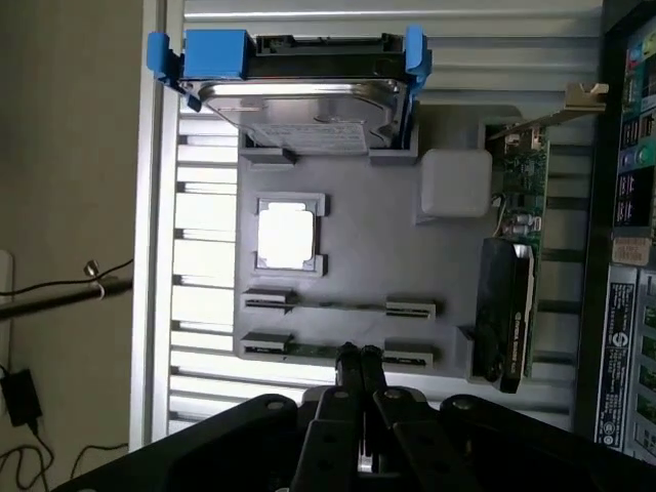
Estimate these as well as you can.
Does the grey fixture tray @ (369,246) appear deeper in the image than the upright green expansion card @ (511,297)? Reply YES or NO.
YES

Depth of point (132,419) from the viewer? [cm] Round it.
Around 35 centimetres

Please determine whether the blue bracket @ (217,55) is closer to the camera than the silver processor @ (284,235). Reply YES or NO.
YES

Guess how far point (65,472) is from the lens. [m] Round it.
Around 1.32 metres

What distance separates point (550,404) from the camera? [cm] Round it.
Around 30 centimetres

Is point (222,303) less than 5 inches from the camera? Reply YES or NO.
NO

